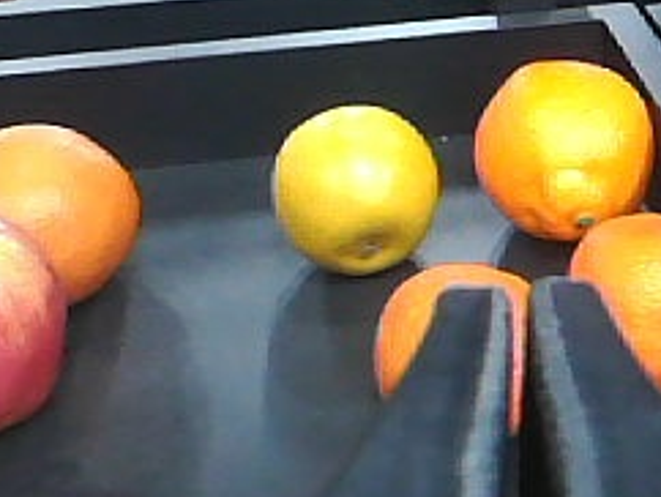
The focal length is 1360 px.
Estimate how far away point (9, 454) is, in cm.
57.7
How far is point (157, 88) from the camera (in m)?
0.81
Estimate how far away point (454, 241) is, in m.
0.72
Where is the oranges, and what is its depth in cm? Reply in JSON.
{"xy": [566, 148], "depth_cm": 67.4}
